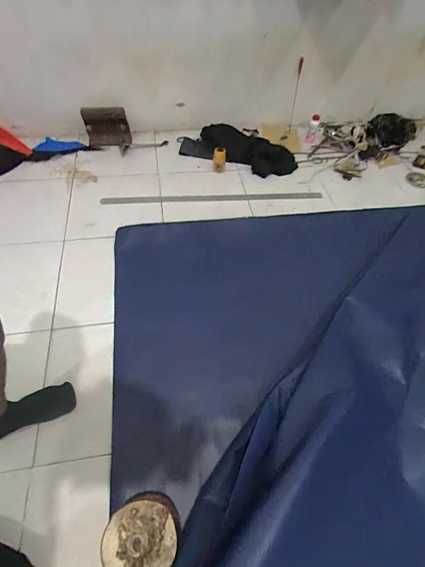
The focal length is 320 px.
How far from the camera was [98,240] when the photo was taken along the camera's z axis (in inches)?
51.54

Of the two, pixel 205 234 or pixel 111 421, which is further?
pixel 205 234

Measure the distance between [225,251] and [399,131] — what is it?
1.348 meters

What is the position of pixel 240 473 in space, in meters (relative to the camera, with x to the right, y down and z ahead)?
(0.073, 0.494, 0.826)

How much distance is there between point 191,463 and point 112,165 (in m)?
1.423

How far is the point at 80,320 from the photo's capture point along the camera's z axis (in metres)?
1.086

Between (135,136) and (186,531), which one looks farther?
(135,136)

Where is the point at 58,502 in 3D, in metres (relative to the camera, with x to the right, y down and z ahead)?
(-0.385, 0.546, 0.793)

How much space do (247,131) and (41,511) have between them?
6.169 feet

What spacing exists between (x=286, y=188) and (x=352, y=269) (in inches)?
23.84

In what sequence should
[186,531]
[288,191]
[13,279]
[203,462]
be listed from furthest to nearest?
1. [288,191]
2. [13,279]
3. [203,462]
4. [186,531]

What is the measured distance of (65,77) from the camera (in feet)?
4.815

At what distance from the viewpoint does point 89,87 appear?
1.503 m

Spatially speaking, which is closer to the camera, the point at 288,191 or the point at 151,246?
the point at 151,246

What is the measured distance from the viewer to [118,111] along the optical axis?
155.0 centimetres

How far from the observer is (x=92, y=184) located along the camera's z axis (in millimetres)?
1472

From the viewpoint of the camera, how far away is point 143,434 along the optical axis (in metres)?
0.909

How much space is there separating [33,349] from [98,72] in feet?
4.114

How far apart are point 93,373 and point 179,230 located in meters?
0.664

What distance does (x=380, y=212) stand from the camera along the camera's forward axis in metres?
1.389

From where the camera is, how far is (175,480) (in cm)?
83.4

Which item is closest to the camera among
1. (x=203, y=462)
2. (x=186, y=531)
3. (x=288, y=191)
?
(x=186, y=531)

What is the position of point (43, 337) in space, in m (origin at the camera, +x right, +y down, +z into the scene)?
(-0.552, 0.176, 1.036)
